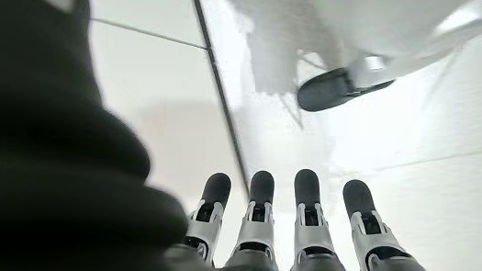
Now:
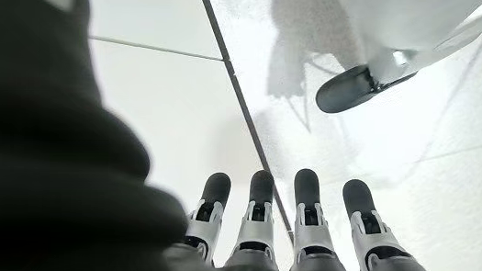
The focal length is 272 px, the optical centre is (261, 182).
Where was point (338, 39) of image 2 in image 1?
[322, 39]
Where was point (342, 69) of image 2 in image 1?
[325, 69]
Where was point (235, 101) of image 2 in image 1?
[215, 92]
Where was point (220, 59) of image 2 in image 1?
[204, 47]
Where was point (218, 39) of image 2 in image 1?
[202, 27]
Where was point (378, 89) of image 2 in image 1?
[356, 93]
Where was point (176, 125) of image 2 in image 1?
[148, 108]
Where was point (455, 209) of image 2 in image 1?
[419, 216]
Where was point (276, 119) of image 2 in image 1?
[256, 113]
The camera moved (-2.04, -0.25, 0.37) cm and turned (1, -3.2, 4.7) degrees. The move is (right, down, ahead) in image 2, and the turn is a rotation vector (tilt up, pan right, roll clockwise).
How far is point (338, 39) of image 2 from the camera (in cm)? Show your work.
In image 1: (322, 39)
Lens distortion: small
With the camera's turn undone = (322, 39) rotated by (-1, 3.2, -4.7) degrees = (326, 38)
Parallax in x = 326 − 338 = -12 px
Pixels from centre = 326 − 261 = 65 px
Depth = (focal length × move right − pixels from centre × move ahead) / parallax = (272 × (-2.04) − 65 × 0.37) / (-12) = (-554.88 − 24.05) / (-12) = -578.93 / (-12) = 48.2 cm
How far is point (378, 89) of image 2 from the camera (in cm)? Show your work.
In image 1: (356, 93)
Lens distortion: small
With the camera's turn undone = (356, 93) rotated by (-1, 3.2, -4.7) degrees = (365, 88)
Parallax in x = 365 − 378 = -13 px
Pixels from centre = 365 − 261 = 104 px
Depth = (focal length × move right − pixels from centre × move ahead) / parallax = (272 × (-2.04) − 104 × 0.37) / (-13) = (-554.88 − 38.48) / (-13) = -593.36 / (-13) = 45.6 cm
